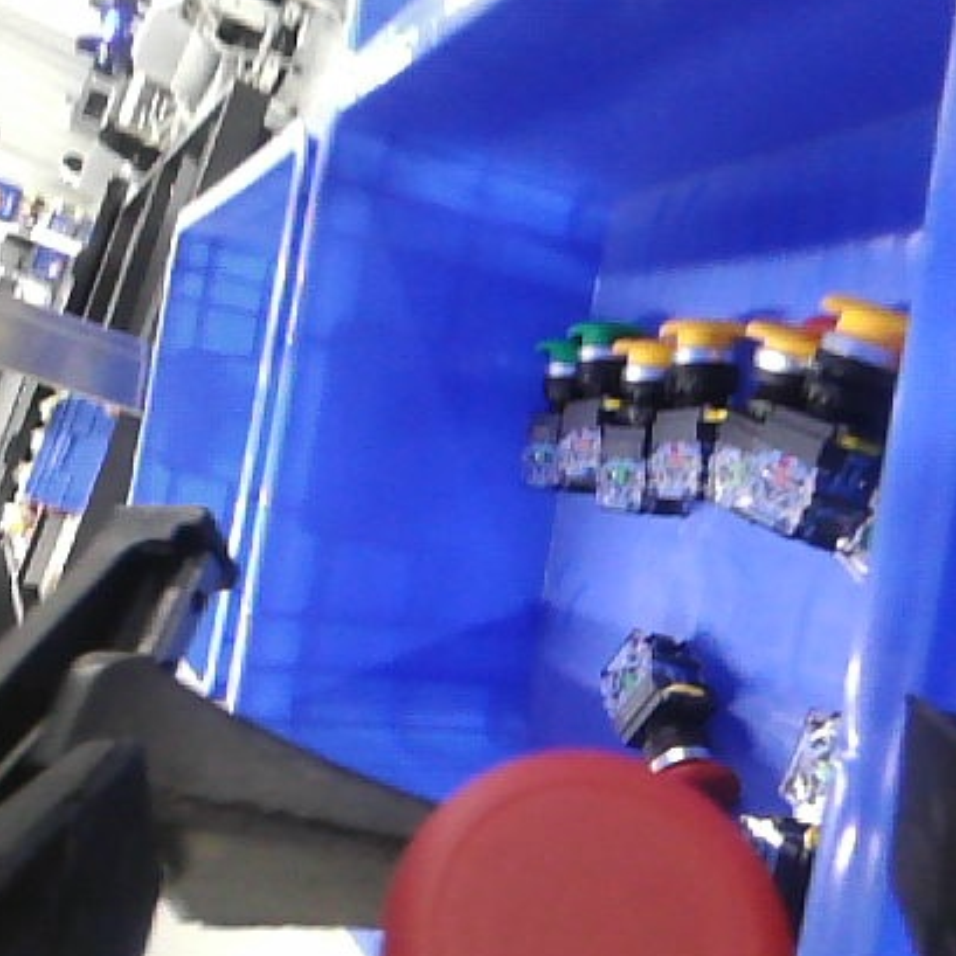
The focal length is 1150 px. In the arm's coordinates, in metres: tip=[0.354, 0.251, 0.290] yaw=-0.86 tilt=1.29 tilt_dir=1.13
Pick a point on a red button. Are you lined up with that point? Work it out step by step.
Red button: pixel (587, 926)
Spot straight below the gripper: (529, 812)
Offset right in the image ≈ 0.007 m
Offset up in the image ≈ -0.014 m
Image right, in the arm's axes = (cos(yaw), sin(yaw)) = (cos(-0.86), sin(-0.86)) = (0.652, -0.758)
Image up, in the arm's axes = (-sin(yaw), cos(yaw)) = (0.758, 0.652)
Move = offset right × image right + offset up × image up = 0.007 × (0.652, -0.758) + (-0.014) × (0.758, 0.652) = (-0.006, -0.014) m
Target = tip + move = (0.354, 0.251) + (-0.006, -0.014) = (0.348, 0.237) m
Length of the move = √((-0.006)² + (-0.014)²) = 0.015 m
Lined up (within 0.02 m)? 0.015 < 0.02, so yes
